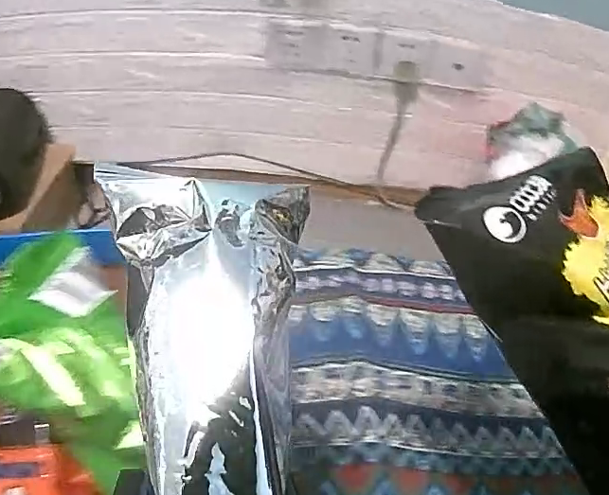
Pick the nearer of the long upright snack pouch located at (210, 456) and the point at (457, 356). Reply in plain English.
The long upright snack pouch located at (210, 456) is in front.
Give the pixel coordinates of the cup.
This photo doesn't show any cup.
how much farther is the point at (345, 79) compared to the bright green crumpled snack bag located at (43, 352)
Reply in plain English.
I'd say 734mm.
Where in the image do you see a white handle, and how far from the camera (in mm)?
I can't answer that: there isn't a white handle in the photo.
